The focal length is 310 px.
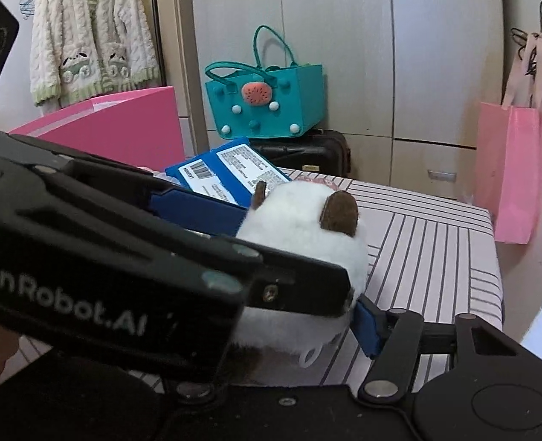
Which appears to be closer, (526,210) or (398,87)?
(526,210)

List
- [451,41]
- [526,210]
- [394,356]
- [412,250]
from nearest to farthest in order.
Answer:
[394,356] → [412,250] → [526,210] → [451,41]

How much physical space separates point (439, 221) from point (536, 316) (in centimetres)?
32.9

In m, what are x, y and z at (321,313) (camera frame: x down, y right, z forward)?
(0.029, 0.015, 0.094)

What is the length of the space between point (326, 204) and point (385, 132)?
0.92 meters

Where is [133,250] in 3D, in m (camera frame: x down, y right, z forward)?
(0.004, -0.021, 0.046)

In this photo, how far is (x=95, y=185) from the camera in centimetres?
11.6

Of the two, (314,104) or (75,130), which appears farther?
(314,104)

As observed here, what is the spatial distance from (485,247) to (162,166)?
34.9 centimetres

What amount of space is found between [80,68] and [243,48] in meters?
0.63

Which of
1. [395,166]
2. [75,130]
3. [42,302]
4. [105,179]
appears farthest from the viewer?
[395,166]

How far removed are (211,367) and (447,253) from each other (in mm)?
217

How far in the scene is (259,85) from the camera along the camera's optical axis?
0.81 meters

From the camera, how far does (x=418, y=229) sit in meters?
0.24

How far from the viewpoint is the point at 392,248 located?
22.5 centimetres

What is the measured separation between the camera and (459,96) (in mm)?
786

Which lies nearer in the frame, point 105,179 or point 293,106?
point 105,179

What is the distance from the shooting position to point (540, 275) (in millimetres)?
381

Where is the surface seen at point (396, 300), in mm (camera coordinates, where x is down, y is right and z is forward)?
(49, 76, 179)

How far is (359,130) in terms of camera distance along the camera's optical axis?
0.98 meters

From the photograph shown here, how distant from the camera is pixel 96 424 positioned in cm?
4.0

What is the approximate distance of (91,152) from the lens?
0.27 m

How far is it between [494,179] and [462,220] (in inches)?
16.53
